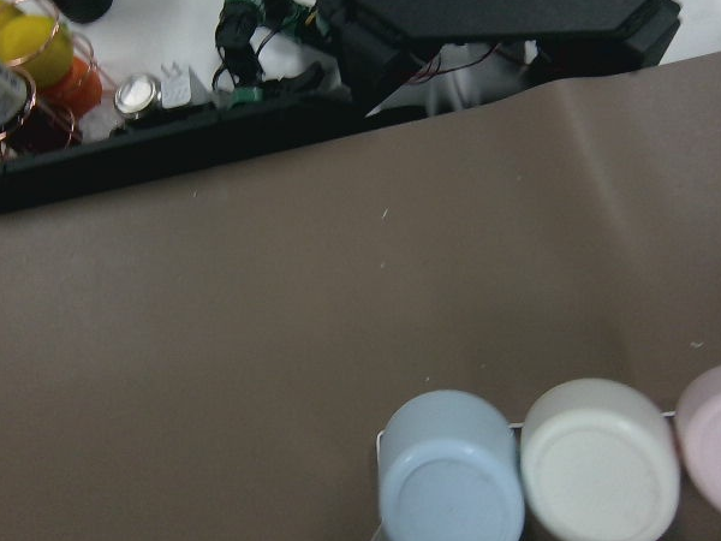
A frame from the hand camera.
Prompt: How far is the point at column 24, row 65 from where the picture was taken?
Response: 51 cm

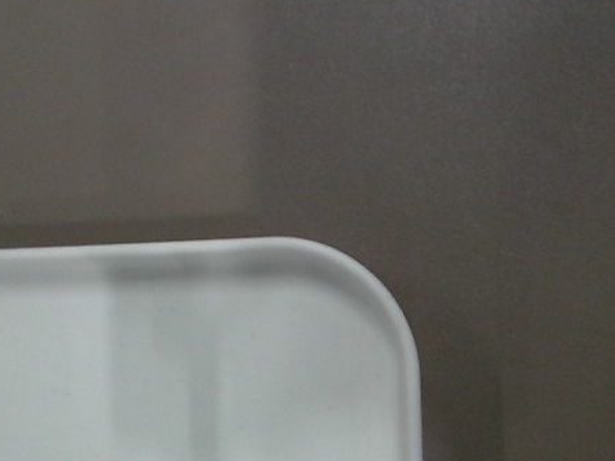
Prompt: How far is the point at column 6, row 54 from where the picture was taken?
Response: 19 cm

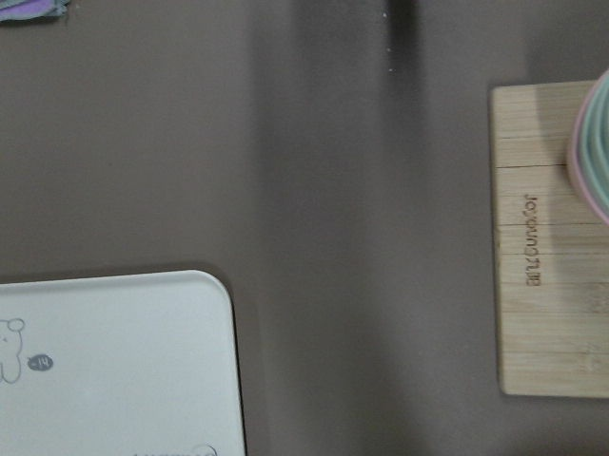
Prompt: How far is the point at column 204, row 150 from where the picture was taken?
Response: 40 cm

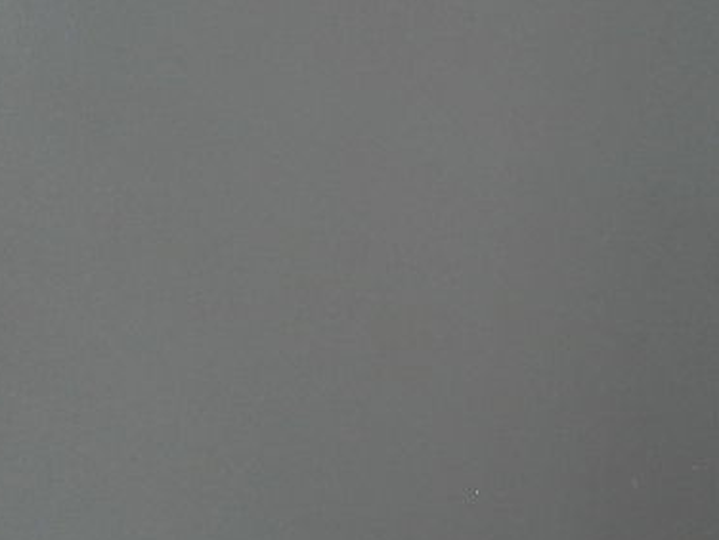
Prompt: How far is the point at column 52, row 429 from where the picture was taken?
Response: 37 cm

